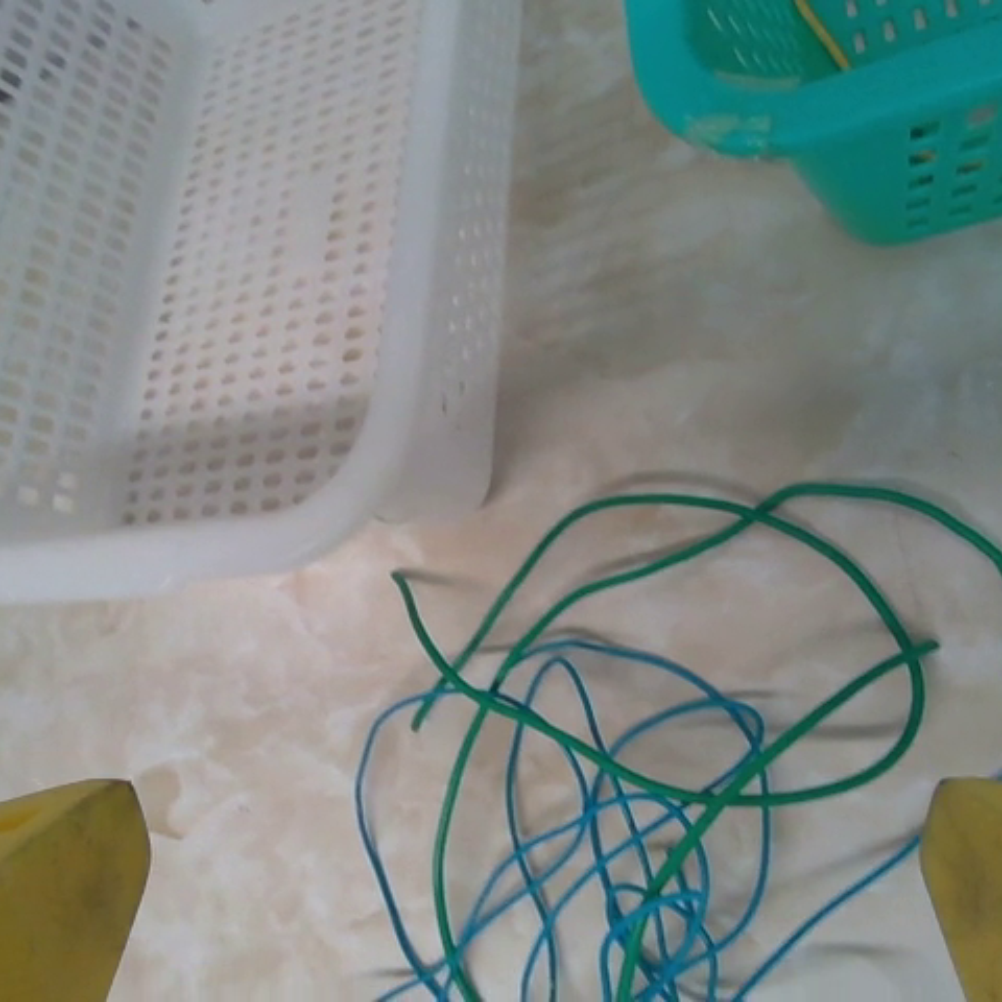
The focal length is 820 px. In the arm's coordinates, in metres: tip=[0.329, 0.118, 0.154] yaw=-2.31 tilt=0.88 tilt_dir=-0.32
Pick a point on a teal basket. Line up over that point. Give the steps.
Teal basket: at (754, 88)
Where the gripper would land: (770, 804)
Offset right in the image: about 0.029 m
Offset up in the image: about 0.127 m
Image right, in the arm's axes = (cos(yaw), sin(yaw)) = (cos(-2.31), sin(-2.31)) = (-0.674, -0.739)
Image up, in the arm's axes = (-sin(yaw), cos(yaw)) = (0.739, -0.674)
Move = offset right * image right + offset up * image up = 0.029 * (-0.674, -0.739) + 0.127 * (0.739, -0.674) = (0.074, -0.107) m
Target = tip + move = (0.329, 0.118) + (0.074, -0.107) = (0.403, 0.011) m
Distance to move = sqrt(0.074^2 + (-0.107)^2) = 0.130 m
Lined up already (within 0.02 m)? 0.130 >= 0.02, so no
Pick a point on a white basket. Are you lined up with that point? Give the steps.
White basket: at (184, 241)
Where the gripper would land: (770, 804)
Offset right in the image: about -0.242 m
Offset up in the image: about 0.248 m
Image right, in the arm's axes = (cos(yaw), sin(yaw)) = (cos(-2.31), sin(-2.31)) = (-0.674, -0.739)
Image up, in the arm's axes = (-sin(yaw), cos(yaw)) = (0.739, -0.674)
Move = offset right * image right + offset up * image up = -0.242 * (-0.674, -0.739) + 0.248 * (0.739, -0.674) = (0.346, 0.012) m
Target = tip + move = (0.329, 0.118) + (0.346, 0.012) = (0.675, 0.130) m
Distance to move = sqrt(0.346^2 + 0.012^2) = 0.346 m
Lined up (within 0.02 m)? 0.346 >= 0.02, so no
